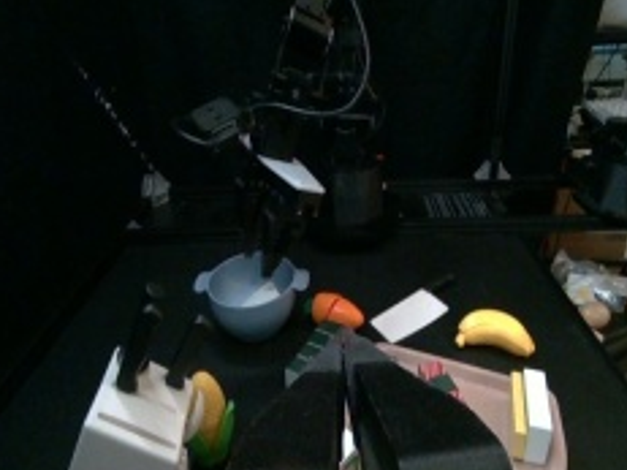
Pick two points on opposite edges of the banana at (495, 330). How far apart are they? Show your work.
True size ≈ 7.8 cm
Opposite edges: (460, 325), (529, 336)
Size in the image = √((529 − 460)² + (336 − 325)²) = 70 px
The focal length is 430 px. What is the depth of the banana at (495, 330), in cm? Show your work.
Depth = focal length × true size / size in the image = 430 × 7.8 / 70 = 47.9 cm
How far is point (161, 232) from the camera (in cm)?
73.6
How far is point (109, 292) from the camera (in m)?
0.62
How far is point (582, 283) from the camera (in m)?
0.96
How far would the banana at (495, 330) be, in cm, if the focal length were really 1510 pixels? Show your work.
Depth = focal length × true size / size in the image = 1510 × 7.8 / 70 = 168.3 cm
